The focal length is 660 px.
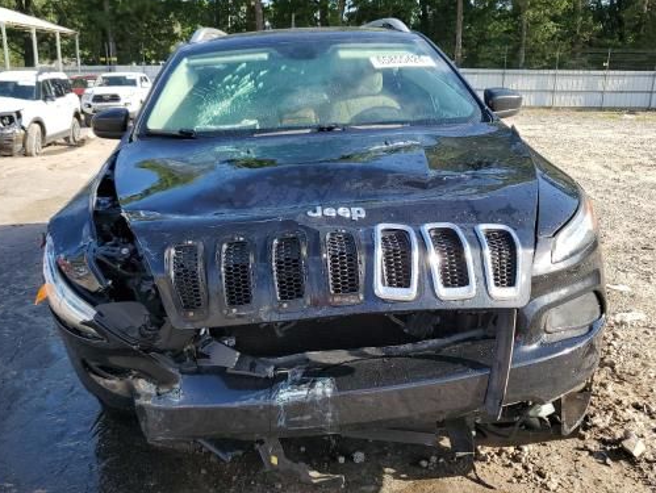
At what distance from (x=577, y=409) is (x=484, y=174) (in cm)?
94

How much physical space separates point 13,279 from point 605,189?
7.42 meters

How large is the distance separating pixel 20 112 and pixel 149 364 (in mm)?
12979

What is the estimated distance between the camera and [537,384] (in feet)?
7.19

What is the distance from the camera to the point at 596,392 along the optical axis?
336 cm

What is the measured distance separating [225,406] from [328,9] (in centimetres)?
3810

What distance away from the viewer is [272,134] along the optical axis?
10.8 ft

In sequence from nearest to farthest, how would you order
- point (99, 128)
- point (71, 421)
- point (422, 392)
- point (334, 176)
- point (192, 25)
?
point (422, 392) < point (334, 176) < point (71, 421) < point (99, 128) < point (192, 25)

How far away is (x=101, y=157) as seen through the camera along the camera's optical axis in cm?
1385

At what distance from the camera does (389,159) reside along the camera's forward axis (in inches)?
106

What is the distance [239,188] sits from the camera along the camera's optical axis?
2.44 m

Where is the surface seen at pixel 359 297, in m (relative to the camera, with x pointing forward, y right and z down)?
(2.03, 0.10, 0.16)

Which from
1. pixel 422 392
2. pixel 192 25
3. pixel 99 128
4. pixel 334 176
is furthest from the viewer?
pixel 192 25

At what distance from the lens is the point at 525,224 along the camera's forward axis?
223cm

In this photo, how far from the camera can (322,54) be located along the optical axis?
3956 millimetres

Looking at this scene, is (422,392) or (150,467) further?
(150,467)

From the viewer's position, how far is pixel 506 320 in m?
2.13

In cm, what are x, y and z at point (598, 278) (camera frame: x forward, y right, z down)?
(238, 96, 11)

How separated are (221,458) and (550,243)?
135 centimetres

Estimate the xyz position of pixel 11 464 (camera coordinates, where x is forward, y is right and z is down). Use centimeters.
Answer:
(282, -140, 96)

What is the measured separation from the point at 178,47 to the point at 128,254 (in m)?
2.27

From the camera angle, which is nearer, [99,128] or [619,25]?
[99,128]

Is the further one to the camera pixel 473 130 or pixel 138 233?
pixel 473 130
